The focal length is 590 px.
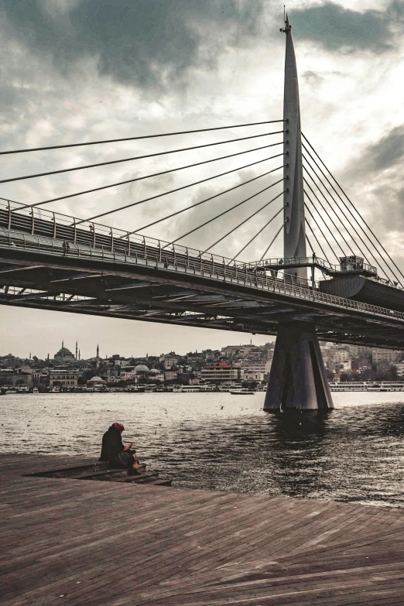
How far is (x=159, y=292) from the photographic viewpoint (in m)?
46.0

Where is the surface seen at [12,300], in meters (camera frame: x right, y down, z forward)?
(-14.28, -0.18, 44.22)

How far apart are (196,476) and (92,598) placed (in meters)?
18.6

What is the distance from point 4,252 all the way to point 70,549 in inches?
949

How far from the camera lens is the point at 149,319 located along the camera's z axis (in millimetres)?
60562

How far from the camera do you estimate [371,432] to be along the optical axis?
47000 mm

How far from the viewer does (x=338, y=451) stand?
3378cm

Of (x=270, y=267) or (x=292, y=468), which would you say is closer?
(x=292, y=468)

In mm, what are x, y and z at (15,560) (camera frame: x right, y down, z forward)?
(-2292, 3160, 7184)

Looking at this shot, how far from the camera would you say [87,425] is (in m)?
61.4

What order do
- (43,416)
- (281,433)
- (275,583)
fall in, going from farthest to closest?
(43,416)
(281,433)
(275,583)

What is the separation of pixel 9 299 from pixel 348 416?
40.8m

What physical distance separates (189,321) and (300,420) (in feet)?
53.6

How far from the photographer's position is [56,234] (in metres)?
36.0

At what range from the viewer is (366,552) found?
761 centimetres

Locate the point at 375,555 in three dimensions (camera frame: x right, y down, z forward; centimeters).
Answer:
(223, 323, 750)

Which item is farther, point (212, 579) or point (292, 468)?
point (292, 468)

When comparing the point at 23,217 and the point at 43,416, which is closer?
the point at 23,217

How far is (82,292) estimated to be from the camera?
1692 inches

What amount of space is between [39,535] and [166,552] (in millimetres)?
2020

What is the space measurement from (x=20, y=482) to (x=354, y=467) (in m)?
18.3

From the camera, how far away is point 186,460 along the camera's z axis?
97.6ft

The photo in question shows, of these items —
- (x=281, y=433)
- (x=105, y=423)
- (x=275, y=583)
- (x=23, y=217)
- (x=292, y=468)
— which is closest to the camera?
(x=275, y=583)
